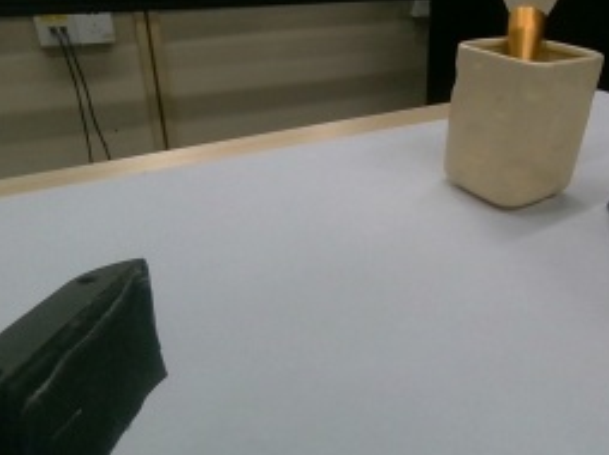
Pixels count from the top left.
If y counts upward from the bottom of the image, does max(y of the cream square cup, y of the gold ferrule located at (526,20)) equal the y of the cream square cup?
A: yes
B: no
B
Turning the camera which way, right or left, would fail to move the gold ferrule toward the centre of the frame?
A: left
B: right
A
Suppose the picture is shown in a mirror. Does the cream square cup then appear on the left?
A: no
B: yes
B
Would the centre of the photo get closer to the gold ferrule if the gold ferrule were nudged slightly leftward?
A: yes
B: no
A
